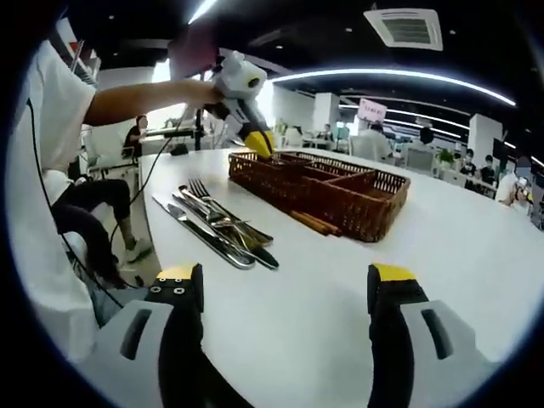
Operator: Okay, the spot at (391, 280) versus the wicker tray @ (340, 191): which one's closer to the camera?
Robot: the spot at (391, 280)
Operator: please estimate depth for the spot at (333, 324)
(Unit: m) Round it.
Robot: about 0.09 metres
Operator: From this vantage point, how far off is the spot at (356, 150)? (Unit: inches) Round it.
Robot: about 85 inches
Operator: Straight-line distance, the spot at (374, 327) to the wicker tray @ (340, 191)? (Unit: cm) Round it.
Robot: about 16 centimetres
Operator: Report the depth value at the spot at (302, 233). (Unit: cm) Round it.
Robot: about 21 centimetres
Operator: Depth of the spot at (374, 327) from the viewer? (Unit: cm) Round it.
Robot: about 6 centimetres
